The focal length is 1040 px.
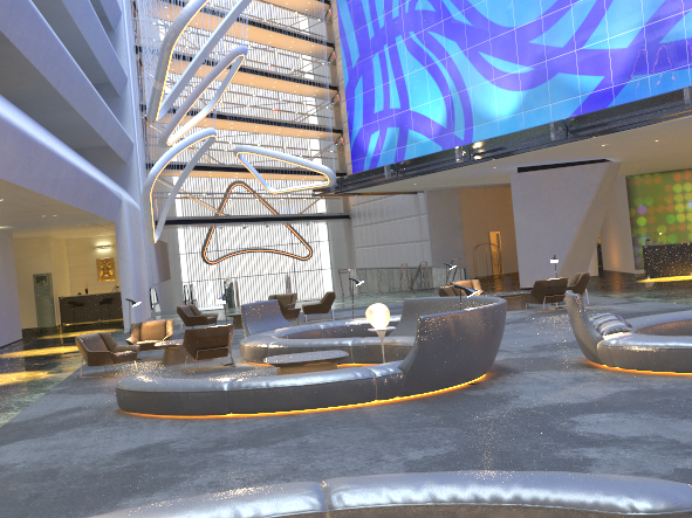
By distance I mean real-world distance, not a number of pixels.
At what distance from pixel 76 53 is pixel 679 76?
18.9 metres

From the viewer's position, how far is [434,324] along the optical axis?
41.1 ft

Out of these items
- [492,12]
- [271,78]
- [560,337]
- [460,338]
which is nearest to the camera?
[460,338]

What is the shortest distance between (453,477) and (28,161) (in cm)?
1276

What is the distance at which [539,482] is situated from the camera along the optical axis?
605cm

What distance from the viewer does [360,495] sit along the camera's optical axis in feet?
20.3

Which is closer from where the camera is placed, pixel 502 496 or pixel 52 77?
pixel 502 496

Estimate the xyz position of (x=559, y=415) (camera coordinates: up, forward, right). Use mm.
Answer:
(-1571, 10590, 2123)

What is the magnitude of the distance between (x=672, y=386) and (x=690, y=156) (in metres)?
25.4

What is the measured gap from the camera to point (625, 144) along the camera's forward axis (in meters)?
30.6

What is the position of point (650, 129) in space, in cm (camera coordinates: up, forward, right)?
(333, 2719, 776)

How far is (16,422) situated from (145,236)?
2825 centimetres

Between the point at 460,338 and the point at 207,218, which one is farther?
the point at 207,218

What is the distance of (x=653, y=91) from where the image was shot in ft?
87.4

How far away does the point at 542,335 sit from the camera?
1903cm

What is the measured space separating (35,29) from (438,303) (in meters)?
9.11

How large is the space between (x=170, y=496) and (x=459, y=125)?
2816cm

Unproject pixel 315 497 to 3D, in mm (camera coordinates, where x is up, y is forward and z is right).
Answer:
(-1423, 6195, -184)

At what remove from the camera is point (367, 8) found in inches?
1604

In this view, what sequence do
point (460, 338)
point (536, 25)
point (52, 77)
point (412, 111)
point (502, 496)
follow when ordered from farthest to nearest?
point (412, 111) > point (536, 25) > point (52, 77) > point (460, 338) > point (502, 496)

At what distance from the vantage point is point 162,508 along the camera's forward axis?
240 inches

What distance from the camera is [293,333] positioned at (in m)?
20.2

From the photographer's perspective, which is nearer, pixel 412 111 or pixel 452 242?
pixel 412 111
